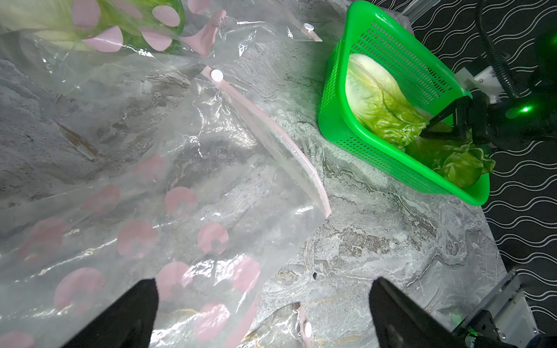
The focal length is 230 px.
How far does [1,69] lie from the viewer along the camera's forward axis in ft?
0.687

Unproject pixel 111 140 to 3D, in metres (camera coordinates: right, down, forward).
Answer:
(-0.191, -0.036, 0.246)

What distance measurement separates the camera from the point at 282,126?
36.9 centimetres

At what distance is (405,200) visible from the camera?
48.2 cm

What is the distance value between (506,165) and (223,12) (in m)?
0.760

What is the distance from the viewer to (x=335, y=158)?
412 millimetres

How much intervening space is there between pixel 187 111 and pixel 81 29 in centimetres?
14.4

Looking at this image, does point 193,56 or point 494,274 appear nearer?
point 193,56

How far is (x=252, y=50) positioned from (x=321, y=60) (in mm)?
154

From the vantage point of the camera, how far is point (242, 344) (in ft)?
0.887

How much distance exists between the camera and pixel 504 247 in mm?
645

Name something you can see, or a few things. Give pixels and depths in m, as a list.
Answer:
- pink-dotted zip-top bag (244, 20): 0.236 m

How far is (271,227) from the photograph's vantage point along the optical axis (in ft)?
1.053

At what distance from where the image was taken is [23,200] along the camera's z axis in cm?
20.0

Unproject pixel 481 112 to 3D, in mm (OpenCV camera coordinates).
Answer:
(323, -93, 377)

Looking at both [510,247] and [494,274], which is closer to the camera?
[494,274]

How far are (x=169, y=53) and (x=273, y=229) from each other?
9.22 inches

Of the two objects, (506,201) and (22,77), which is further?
(506,201)
